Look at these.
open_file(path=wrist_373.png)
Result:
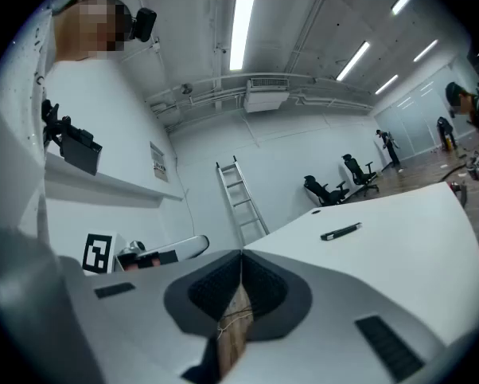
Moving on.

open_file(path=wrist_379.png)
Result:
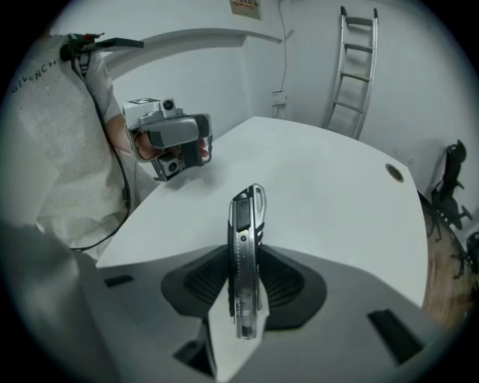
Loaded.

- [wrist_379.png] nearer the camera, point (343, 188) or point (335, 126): point (343, 188)
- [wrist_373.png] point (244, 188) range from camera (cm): 240
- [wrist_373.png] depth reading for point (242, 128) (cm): 263
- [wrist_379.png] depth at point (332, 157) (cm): 24
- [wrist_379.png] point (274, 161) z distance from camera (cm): 27
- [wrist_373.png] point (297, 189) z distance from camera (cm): 257
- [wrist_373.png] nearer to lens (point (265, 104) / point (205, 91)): point (205, 91)
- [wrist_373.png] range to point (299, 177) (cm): 262
